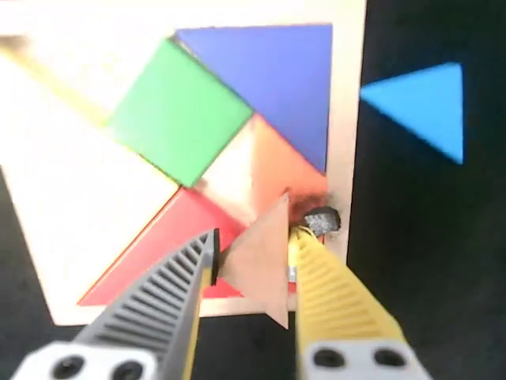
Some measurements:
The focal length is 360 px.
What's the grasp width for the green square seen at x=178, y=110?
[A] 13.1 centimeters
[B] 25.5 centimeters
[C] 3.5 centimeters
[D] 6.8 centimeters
[C] 3.5 centimeters
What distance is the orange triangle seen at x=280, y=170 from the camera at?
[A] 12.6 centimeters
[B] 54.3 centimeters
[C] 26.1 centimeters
[A] 12.6 centimeters
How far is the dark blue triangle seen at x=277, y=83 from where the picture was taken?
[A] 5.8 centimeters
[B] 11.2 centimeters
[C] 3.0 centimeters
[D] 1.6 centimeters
[B] 11.2 centimeters
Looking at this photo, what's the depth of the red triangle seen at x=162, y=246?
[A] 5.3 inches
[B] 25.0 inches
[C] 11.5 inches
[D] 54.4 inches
[A] 5.3 inches
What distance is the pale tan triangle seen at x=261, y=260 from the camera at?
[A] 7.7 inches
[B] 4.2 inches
[B] 4.2 inches
